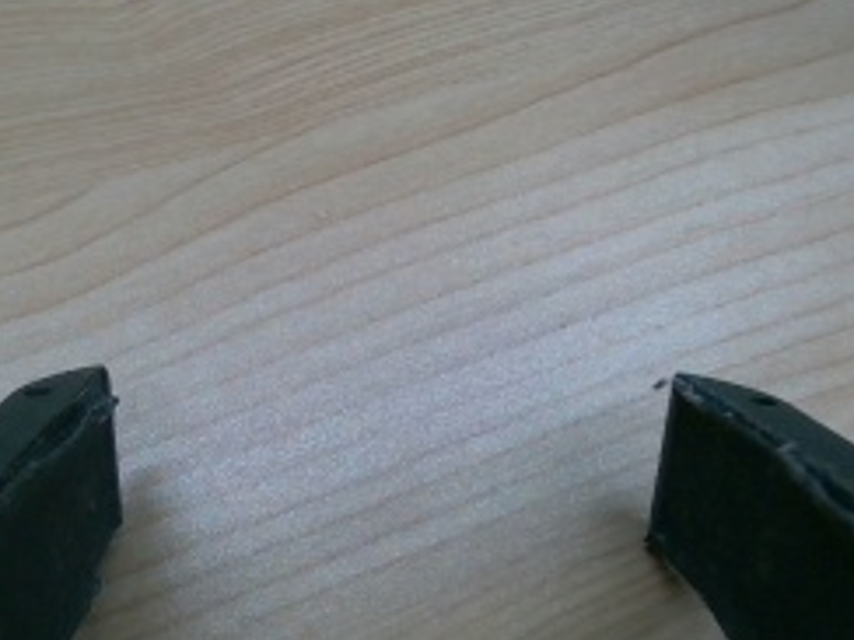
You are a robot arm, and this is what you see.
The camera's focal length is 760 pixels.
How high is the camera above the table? The lens's height over the table is 0.106 m.
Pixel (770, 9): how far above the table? Pixel (770, 9) is 0.000 m above the table.
